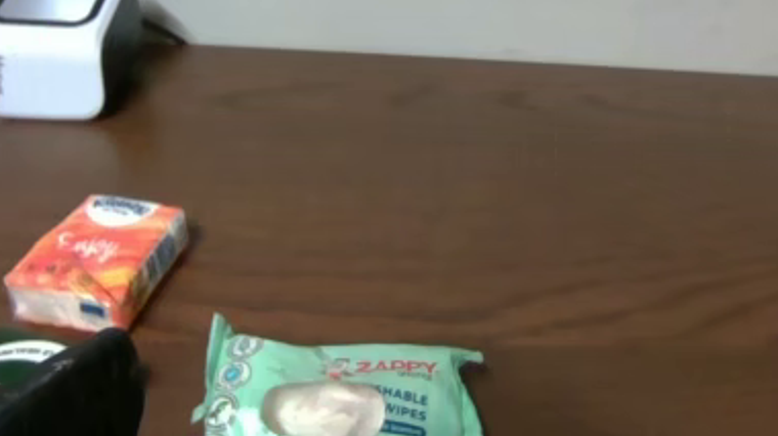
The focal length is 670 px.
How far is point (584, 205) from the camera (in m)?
0.425
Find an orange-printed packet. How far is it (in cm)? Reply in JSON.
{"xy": [82, 281], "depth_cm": 29.7}
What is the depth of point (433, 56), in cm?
60.6
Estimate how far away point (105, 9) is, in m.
0.455
